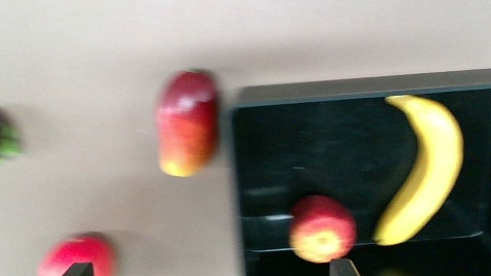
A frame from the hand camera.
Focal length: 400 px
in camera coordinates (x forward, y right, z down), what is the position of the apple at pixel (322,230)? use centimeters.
[44.3, 9.2, 12.4]
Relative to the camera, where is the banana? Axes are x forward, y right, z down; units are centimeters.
[45.6, 21.1, 8.6]
